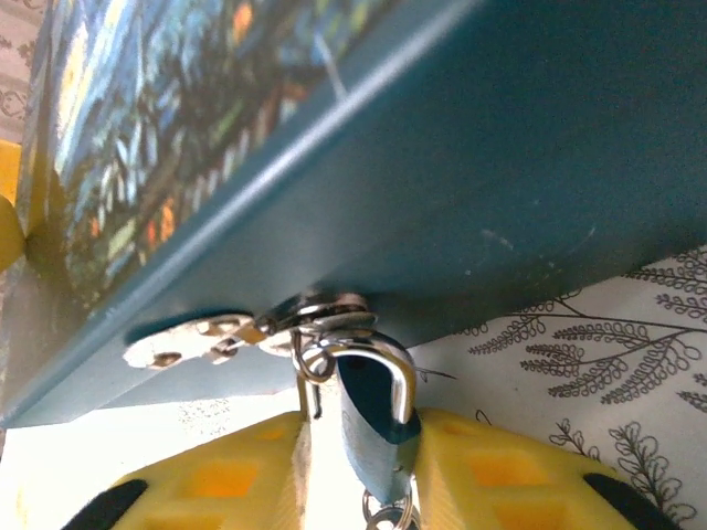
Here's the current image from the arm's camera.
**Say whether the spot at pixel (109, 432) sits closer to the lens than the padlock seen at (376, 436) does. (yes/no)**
No

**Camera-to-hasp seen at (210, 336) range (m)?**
0.059 meters

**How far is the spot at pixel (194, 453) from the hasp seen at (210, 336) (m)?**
0.026 meters

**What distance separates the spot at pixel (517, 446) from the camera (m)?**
0.072 meters

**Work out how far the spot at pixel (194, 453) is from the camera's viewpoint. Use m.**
0.072 meters

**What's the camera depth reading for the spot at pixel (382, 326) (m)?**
0.085 meters

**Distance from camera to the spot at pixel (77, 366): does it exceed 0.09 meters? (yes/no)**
No

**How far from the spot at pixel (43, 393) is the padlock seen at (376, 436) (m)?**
0.061 meters

